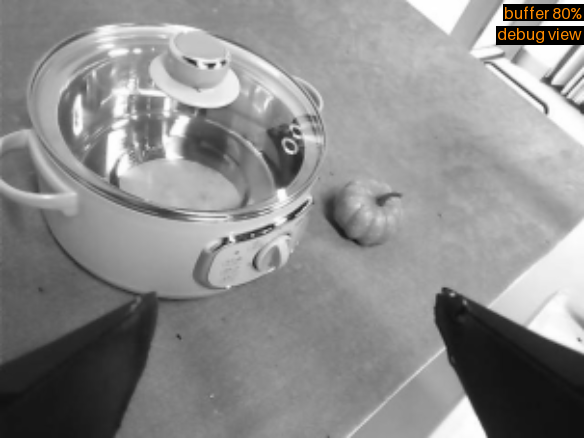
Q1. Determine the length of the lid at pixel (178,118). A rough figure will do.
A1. 23 cm

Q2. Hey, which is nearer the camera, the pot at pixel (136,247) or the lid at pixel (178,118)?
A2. the pot

